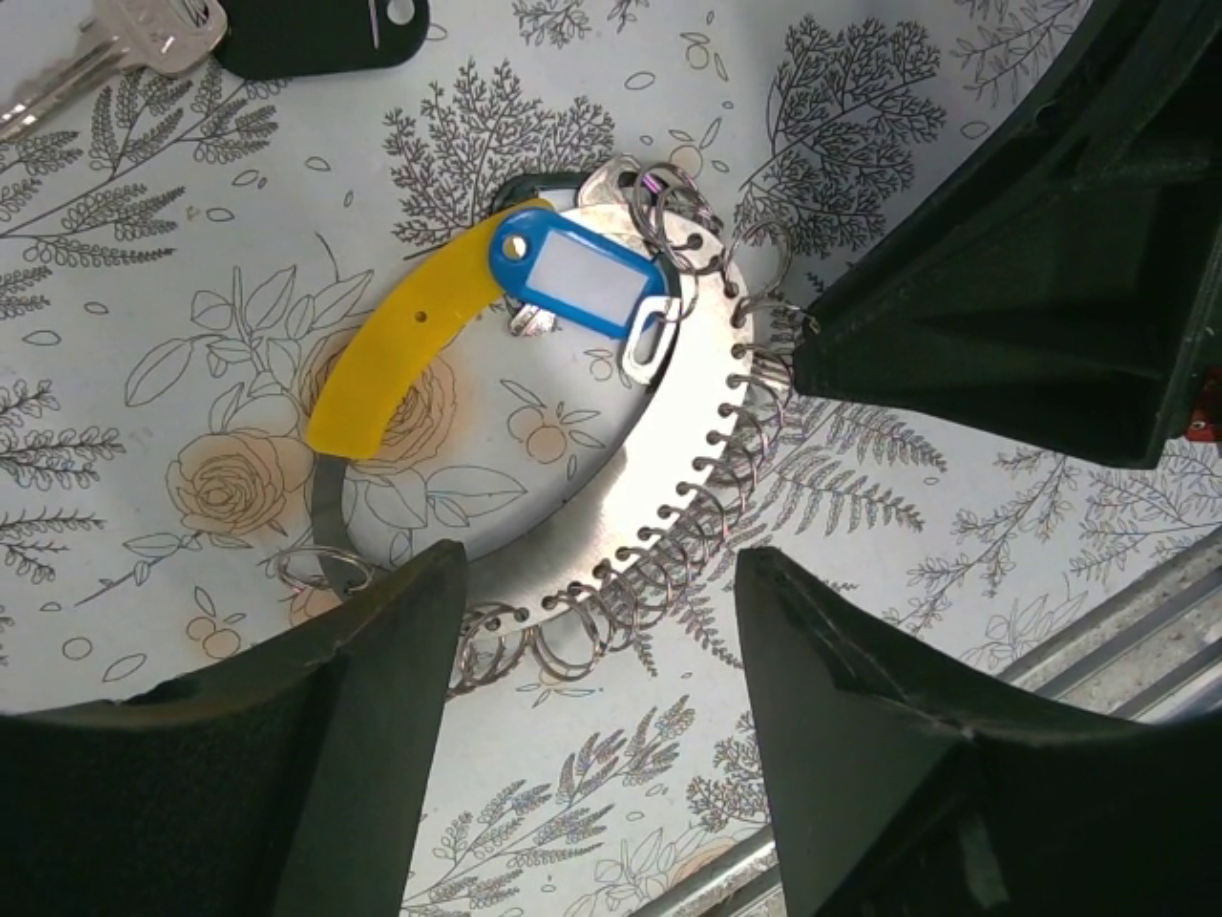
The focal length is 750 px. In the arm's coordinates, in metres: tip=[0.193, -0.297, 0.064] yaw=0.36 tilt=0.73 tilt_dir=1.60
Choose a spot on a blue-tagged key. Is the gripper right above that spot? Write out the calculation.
Blue-tagged key: at (573, 277)
Where the gripper would land: (544, 499)
Offset right in the image ≈ 0.006 m
Offset up in the image ≈ 0.059 m
Image right, in the arm's axes = (cos(yaw), sin(yaw)) = (cos(0.36), sin(0.36)) = (0.936, 0.352)
Image up, in the arm's axes = (-sin(yaw), cos(yaw)) = (-0.352, 0.936)
Move = offset right · image right + offset up · image up = 0.006 · (0.936, 0.352) + 0.059 · (-0.352, 0.936) = (-0.015, 0.057) m
Goal = tip + move = (0.193, -0.297) + (-0.015, 0.057) = (0.178, -0.240) m
Distance to move = √((-0.015)² + 0.057²) = 0.059 m
Lined up (within 0.02 m)? 0.059 ≥ 0.02, so no
